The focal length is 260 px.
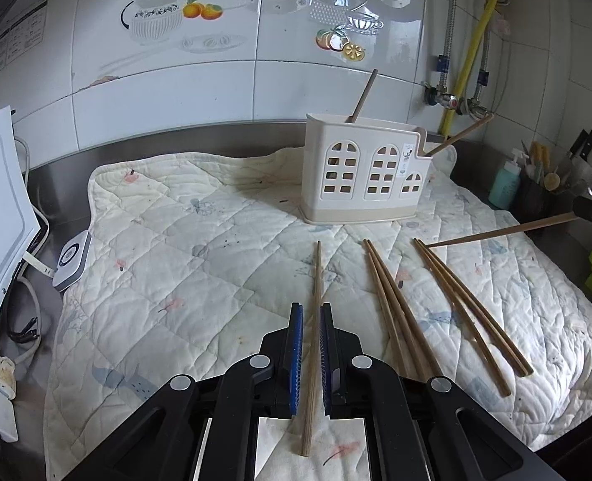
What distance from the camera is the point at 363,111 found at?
455 millimetres

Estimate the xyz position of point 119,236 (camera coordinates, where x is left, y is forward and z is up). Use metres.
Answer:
(0.256, 0.310, 0.008)

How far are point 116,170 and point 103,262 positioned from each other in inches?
6.49

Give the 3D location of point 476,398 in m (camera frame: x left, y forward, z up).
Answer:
(-0.158, 0.153, -0.140)

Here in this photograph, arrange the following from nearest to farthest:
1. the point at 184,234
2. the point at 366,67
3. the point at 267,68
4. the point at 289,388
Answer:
the point at 289,388 → the point at 184,234 → the point at 267,68 → the point at 366,67

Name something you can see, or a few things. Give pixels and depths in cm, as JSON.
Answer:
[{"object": "cream utensil holder", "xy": [363, 172], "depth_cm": 32.3}, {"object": "white quilted mat", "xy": [185, 259], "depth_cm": 28.2}, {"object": "single wooden chopstick", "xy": [315, 297], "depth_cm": 25.0}]

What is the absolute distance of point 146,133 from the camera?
13.89 inches

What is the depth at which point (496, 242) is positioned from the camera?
348mm

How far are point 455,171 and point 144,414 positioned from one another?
75.1 cm

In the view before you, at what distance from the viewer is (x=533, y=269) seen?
0.294m

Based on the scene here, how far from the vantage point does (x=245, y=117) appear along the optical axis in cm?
40.3

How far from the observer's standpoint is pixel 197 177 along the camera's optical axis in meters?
0.398

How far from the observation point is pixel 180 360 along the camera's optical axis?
18.2 cm

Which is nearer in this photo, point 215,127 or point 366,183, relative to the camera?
point 366,183

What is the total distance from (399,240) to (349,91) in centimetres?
29.8

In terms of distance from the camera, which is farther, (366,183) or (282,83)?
(282,83)

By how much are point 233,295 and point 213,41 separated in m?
0.380

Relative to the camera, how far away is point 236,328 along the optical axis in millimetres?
215
